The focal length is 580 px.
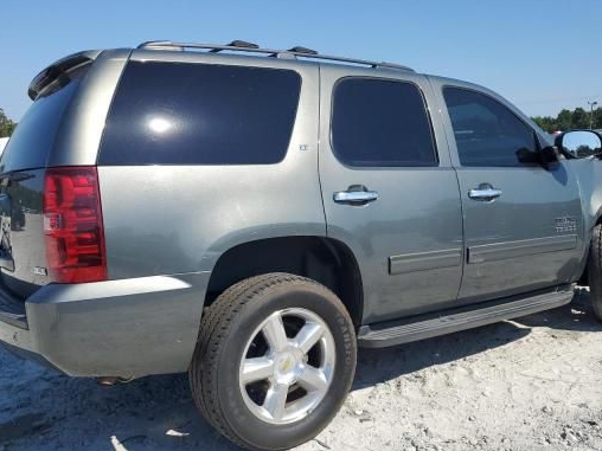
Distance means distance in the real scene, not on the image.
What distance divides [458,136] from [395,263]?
100cm

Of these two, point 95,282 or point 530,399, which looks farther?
point 530,399

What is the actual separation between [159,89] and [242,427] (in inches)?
60.7

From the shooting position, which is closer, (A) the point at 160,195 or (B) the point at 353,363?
(A) the point at 160,195

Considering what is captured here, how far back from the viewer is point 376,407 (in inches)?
124

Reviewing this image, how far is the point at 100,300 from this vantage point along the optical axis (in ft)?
7.60

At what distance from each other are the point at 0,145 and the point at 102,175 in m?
5.52

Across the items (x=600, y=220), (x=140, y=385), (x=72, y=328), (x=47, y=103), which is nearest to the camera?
(x=72, y=328)

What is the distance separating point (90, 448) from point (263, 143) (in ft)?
5.70

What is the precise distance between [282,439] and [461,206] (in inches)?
64.3

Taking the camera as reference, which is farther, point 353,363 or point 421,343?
point 421,343

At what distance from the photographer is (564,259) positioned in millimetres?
3910

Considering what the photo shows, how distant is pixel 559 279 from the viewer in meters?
3.99

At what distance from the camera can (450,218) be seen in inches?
128

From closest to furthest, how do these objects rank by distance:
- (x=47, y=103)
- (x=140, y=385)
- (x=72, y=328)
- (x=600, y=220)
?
(x=72, y=328)
(x=47, y=103)
(x=140, y=385)
(x=600, y=220)

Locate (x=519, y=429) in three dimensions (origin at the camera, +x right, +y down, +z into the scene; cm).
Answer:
(110, 102, 282)

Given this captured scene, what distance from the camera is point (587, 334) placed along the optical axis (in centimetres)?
423

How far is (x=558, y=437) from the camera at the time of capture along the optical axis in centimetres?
270

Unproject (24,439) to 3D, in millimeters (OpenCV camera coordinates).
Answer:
(-1429, 1110, 3012)

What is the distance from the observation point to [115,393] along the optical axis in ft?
11.6

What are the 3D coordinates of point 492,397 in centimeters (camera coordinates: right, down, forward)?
(109, 98, 322)

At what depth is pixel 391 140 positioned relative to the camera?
323 cm

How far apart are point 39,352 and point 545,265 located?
3.06 m
